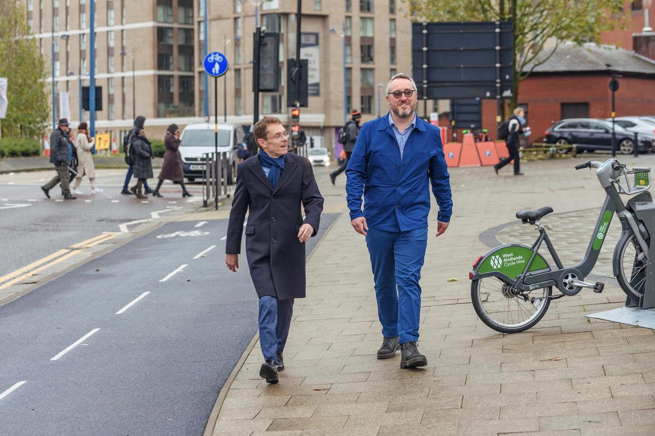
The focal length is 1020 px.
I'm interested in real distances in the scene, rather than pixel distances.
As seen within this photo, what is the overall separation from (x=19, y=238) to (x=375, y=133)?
10.0 m

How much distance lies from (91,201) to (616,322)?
16.6 metres

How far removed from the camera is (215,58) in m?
20.1

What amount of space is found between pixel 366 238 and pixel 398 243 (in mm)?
202

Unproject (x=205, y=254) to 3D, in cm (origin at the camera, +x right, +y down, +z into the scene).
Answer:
(-153, 46, 1283)

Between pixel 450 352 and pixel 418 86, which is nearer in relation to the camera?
pixel 450 352

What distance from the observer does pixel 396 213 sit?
20.7ft

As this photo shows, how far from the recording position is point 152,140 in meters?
63.7

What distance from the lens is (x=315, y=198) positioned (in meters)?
6.32

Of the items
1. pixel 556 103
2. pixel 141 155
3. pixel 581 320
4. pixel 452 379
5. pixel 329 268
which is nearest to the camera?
pixel 452 379

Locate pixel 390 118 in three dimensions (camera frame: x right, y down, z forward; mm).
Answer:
(396, -628, 6418)

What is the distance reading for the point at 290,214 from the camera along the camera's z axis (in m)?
6.24

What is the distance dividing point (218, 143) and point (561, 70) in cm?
2675

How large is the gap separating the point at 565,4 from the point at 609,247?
102 ft

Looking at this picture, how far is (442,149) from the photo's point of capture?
21.7 feet

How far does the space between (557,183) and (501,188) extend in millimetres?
1917

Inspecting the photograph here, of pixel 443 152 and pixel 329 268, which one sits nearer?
pixel 443 152

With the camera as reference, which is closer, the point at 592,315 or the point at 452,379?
the point at 452,379

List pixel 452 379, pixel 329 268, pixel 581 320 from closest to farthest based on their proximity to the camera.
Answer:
1. pixel 452 379
2. pixel 581 320
3. pixel 329 268

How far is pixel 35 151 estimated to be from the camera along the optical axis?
44.8 meters

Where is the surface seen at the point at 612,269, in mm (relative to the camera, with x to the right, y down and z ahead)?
(2185, 394, 7836)

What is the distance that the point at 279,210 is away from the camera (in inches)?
244

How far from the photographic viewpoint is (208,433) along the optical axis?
16.7 feet
